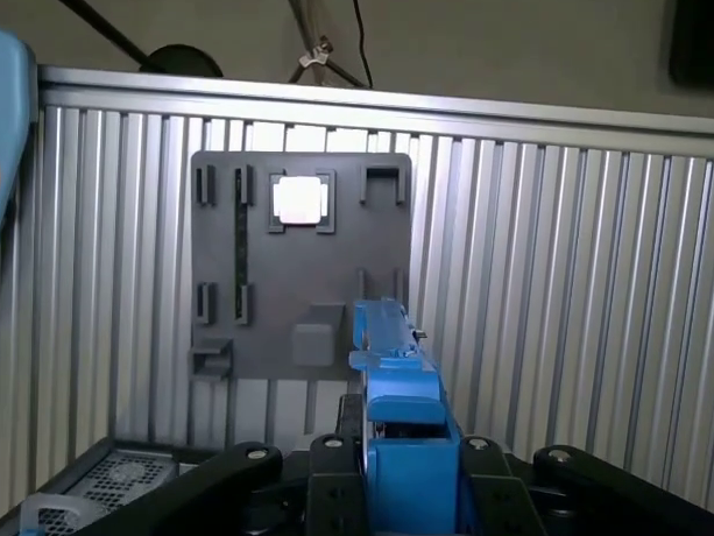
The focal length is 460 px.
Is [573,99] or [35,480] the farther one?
[573,99]

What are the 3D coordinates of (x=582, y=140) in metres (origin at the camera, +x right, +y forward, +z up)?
(0.218, 0.446, 0.123)

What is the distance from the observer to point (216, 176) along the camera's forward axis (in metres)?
0.43

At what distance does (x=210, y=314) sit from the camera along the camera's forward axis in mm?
419

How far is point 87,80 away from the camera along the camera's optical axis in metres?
0.43

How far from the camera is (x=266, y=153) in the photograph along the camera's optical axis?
43.1 cm

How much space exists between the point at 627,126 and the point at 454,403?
310mm

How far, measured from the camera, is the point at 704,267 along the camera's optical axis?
1.456 ft

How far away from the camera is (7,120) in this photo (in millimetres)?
397

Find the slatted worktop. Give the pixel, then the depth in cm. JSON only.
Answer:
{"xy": [539, 276], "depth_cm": 44.5}

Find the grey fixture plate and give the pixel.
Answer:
[296,311]

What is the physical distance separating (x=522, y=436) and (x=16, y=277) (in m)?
0.51

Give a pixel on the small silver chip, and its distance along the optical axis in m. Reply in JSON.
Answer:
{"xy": [297, 201], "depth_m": 0.419}

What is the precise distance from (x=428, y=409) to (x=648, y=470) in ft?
1.50

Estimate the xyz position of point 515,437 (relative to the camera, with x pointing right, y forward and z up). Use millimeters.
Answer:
(153, 445, -164)

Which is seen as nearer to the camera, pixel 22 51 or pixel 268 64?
pixel 22 51

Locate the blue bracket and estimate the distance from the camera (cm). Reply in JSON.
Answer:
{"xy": [390, 369], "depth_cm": 13.2}

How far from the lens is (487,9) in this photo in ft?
3.99

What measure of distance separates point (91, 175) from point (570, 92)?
46.99 inches

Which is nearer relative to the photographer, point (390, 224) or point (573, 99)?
point (390, 224)

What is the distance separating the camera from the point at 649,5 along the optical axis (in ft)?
4.00
